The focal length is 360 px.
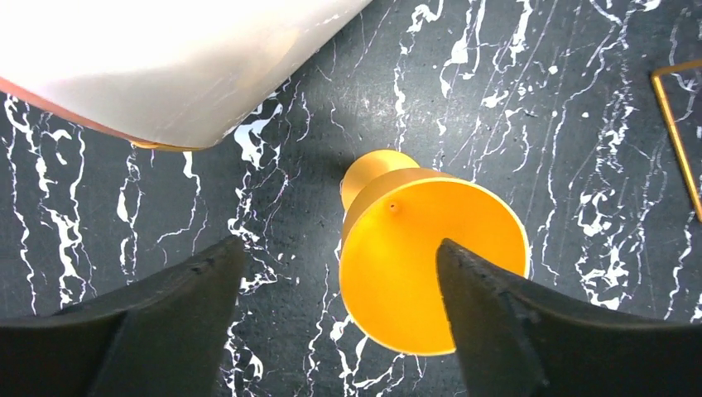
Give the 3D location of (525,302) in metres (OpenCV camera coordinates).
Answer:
(0.041, 0.023, 0.081)

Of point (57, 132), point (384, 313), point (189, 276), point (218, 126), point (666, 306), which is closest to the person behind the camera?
point (189, 276)

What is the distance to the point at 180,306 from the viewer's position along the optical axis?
0.093 metres

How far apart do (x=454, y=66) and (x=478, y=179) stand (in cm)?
9.7

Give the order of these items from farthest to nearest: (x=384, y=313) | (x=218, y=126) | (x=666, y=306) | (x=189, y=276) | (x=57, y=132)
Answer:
(x=666, y=306), (x=57, y=132), (x=384, y=313), (x=218, y=126), (x=189, y=276)

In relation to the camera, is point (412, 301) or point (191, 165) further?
point (191, 165)

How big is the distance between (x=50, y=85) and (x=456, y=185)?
0.463ft

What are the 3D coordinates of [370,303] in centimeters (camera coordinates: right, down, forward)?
(1.3, 5.0, 17.9)

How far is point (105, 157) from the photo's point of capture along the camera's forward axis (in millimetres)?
305

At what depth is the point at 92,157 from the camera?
0.305m

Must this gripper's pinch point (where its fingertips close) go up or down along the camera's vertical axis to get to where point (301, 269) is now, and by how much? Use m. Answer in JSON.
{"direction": "down", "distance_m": 0.044}

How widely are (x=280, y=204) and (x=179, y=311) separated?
226 millimetres

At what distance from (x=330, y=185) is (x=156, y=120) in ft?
0.663

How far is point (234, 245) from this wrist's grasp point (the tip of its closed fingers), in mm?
42

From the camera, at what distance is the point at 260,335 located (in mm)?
344

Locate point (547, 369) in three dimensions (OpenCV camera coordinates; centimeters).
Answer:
(4.0, 3.3, 7.0)

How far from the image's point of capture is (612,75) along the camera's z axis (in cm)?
29.5

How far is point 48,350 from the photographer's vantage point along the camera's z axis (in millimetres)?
52

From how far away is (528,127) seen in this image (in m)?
0.304

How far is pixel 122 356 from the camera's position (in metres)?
0.069

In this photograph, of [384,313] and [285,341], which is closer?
[384,313]

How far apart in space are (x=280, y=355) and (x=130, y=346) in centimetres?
30.3

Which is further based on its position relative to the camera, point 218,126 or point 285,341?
point 285,341

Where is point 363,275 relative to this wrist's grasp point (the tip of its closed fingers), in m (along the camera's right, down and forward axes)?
(0.012, 0.021, 0.042)

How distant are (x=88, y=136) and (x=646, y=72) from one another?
473 millimetres

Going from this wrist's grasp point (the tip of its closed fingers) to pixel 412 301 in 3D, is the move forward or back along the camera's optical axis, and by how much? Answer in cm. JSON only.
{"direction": "forward", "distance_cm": 4.4}

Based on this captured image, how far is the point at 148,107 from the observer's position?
0.110m
